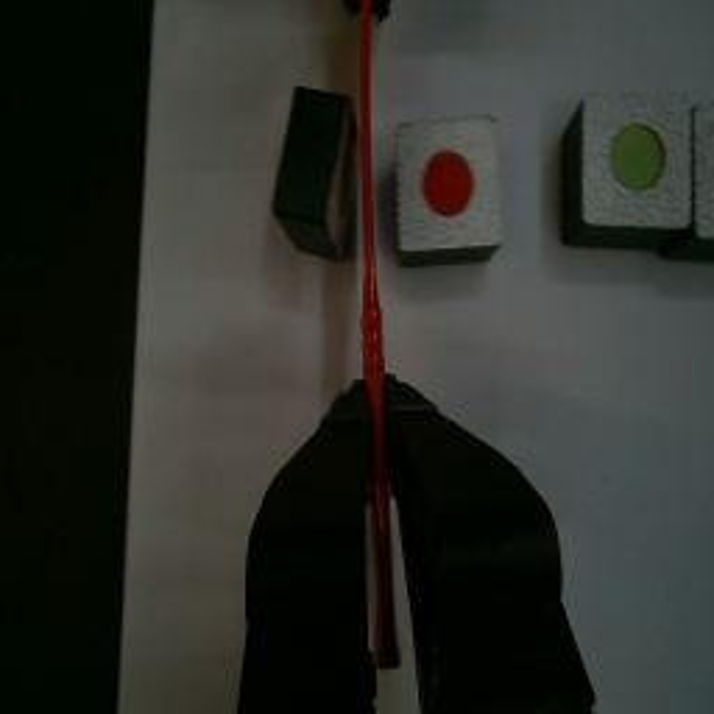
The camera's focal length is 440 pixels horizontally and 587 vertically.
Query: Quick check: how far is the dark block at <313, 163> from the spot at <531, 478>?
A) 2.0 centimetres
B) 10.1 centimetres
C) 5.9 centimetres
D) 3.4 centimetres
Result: B
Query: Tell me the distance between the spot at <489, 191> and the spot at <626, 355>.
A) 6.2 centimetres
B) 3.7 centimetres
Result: A
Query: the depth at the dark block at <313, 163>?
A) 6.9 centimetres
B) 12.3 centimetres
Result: B
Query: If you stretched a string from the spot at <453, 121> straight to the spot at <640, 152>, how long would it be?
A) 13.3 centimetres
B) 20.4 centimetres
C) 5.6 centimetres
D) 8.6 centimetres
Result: C
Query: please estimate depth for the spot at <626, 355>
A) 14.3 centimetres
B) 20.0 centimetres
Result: A
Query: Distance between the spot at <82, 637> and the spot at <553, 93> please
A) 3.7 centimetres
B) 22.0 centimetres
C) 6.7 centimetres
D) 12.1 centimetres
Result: B
